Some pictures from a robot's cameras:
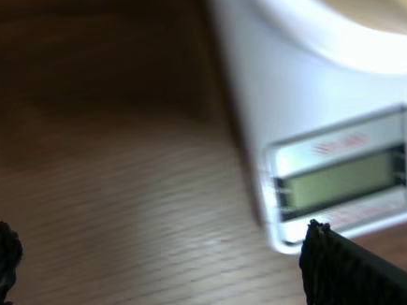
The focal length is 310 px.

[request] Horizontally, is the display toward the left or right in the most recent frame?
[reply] Right
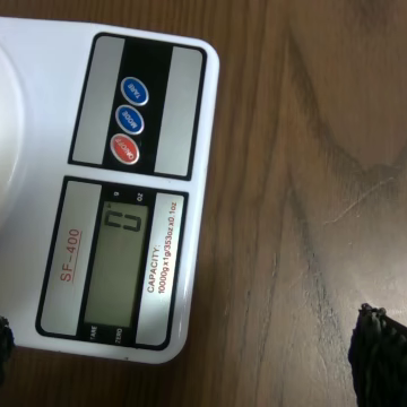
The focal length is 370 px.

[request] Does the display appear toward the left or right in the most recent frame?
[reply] Left
